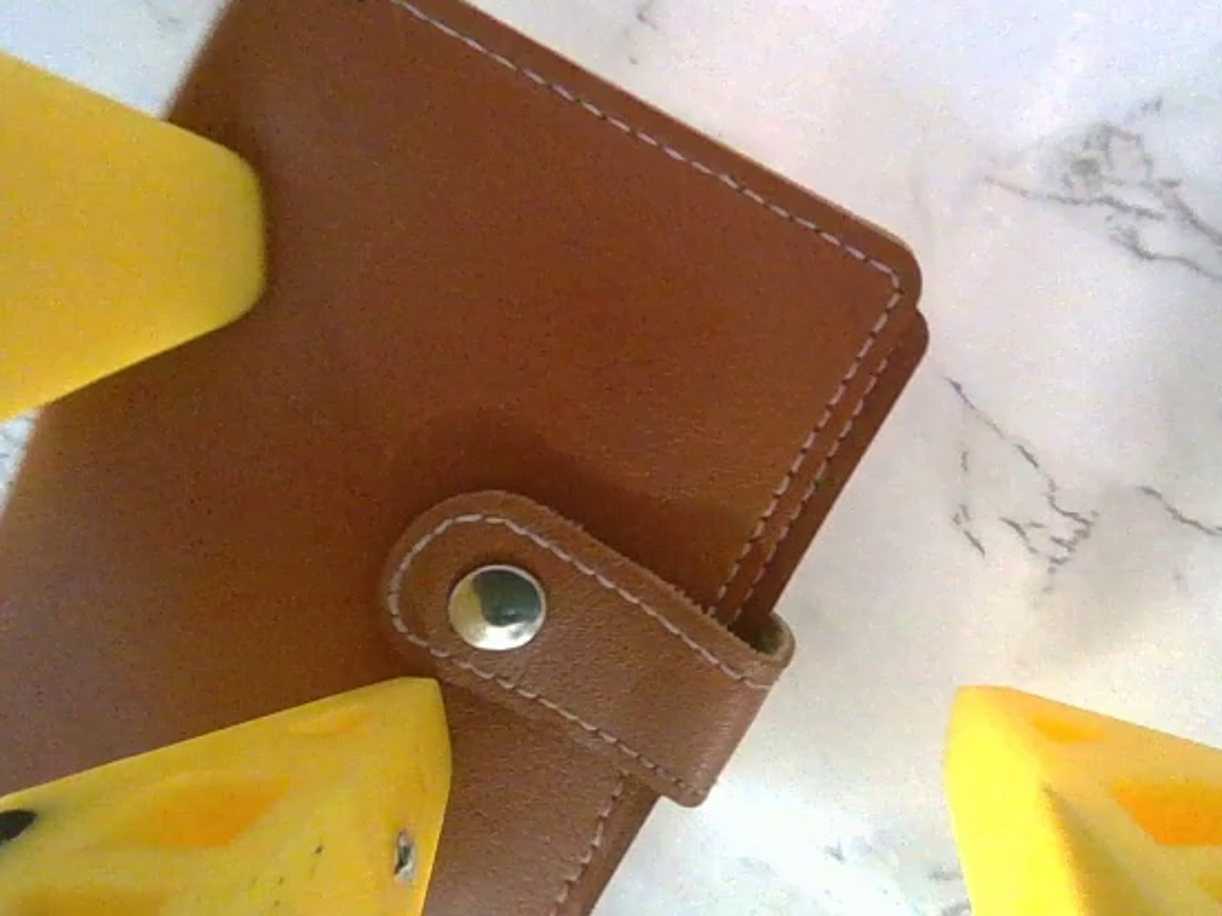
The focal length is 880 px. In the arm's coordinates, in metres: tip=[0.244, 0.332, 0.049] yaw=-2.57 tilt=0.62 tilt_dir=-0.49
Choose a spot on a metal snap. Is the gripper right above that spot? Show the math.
Metal snap: pixel (497, 599)
Going straight down, the gripper lands at: (697, 727)
Error right in the picture ~ -0.015 m
Error up in the picture ~ 0.014 m
Picture right, in the arm's axes = (cos(yaw), sin(yaw)) = (cos(-2.57), sin(-2.57)) = (-0.841, -0.541)
Picture up, in the arm's axes = (-sin(yaw), cos(yaw)) = (0.541, -0.841)
Move = error right * picture right + error up * picture up = -0.015 * (-0.841, -0.541) + 0.014 * (0.541, -0.841) = (0.020, -0.004) m
New position = tip + move = (0.244, 0.332) + (0.020, -0.004) = (0.264, 0.328) m
Length of the move = sqrt(0.020**2 + (-0.004)**2) = 0.02040 m
Lined up (within 0.02 m)? 0.02040 >= 0.02, so no
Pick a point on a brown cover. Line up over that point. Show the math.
Brown cover: pixel (542, 296)
Going straight down, the gripper lands at: (697, 727)
Error right in the picture ~ -0.010 m
Error up in the picture ~ 0.044 m
Picture right, in the arm's axes = (cos(yaw), sin(yaw)) = (cos(-2.57), sin(-2.57)) = (-0.841, -0.541)
Picture up, in the arm's axes = (-sin(yaw), cos(yaw)) = (0.541, -0.841)
Move = error right * picture right + error up * picture up = -0.010 * (-0.841, -0.541) + 0.044 * (0.541, -0.841) = (0.032, -0.032) m
New position = tip + move = (0.244, 0.332) + (0.032, -0.032) = (0.276, 0.300) m
Length of the move = sqrt(0.032**2 + (-0.032)**2) = 0.045 m
Already lined up (within 0.02 m)? 0.045 >= 0.02, so no
